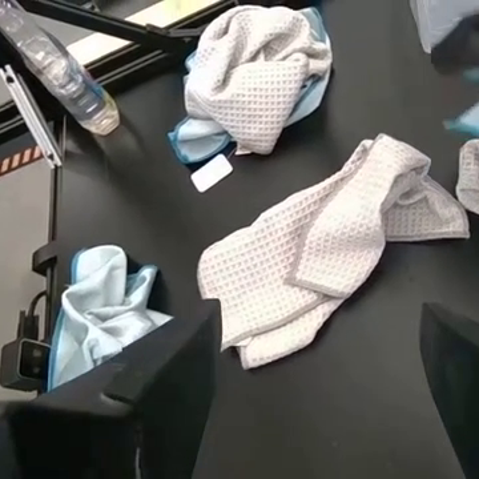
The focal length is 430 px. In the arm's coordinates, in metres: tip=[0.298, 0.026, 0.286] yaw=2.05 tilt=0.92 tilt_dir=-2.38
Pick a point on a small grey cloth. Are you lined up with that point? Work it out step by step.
Small grey cloth: pixel (292, 264)
Where the gripper would land, going straight down: (417, 431)
Offset right in the image ≈ -0.097 m
Offset up in the image ≈ 0.154 m
Image right, in the arm's axes = (cos(yaw), sin(yaw)) = (cos(2.05), sin(2.05)) = (-0.461, 0.887)
Image up, in the arm's axes = (-sin(yaw), cos(yaw)) = (-0.887, -0.461)
Move = offset right * image right + offset up * image up = -0.097 * (-0.461, 0.887) + 0.154 * (-0.887, -0.461) = (-0.092, -0.157) m
New position = tip + move = (0.298, 0.026) + (-0.092, -0.157) = (0.206, -0.131) m
Distance to move = sqrt((-0.092)^2 + (-0.157)^2) = 0.182 m
Lined up (within 0.02 m)? 0.182 >= 0.02, so no
